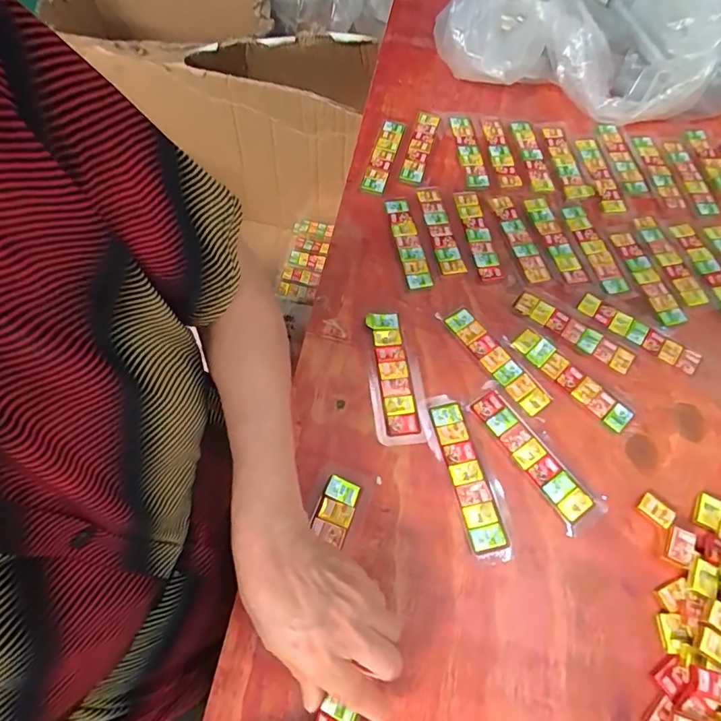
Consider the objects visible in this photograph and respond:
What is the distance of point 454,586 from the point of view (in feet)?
1.136

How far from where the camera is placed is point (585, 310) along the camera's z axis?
459mm

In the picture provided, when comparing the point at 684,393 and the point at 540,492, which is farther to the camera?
the point at 684,393

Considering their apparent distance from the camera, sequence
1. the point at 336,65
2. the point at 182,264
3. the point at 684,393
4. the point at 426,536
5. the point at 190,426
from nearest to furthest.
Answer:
the point at 182,264, the point at 190,426, the point at 426,536, the point at 684,393, the point at 336,65

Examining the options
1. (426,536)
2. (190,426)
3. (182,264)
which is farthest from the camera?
(426,536)

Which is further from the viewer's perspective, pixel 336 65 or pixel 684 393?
pixel 336 65

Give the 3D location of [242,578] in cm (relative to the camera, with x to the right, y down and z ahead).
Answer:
(-7.4, 13.6, 28.8)

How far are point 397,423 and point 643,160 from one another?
1.541 feet

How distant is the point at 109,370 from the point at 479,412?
28.9 centimetres

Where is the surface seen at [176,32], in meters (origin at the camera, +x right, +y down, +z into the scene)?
(-0.600, -1.067, 1.501)

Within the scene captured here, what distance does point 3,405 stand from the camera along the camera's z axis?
0.201 meters

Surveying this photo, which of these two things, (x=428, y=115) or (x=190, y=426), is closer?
(x=190, y=426)

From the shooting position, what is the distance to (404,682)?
1.042 ft

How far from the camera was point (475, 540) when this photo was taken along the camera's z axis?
1.171 feet

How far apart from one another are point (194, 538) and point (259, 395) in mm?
127

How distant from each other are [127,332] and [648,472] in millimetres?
419

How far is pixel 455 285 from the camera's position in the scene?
0.473m

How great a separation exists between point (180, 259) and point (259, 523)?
171 mm

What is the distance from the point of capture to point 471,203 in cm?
51.7

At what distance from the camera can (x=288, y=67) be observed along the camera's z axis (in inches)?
41.60

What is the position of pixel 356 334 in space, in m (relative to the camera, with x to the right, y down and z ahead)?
(-0.004, -0.025, 0.440)

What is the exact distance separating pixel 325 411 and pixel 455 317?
6.06 inches

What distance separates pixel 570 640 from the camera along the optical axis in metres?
0.336
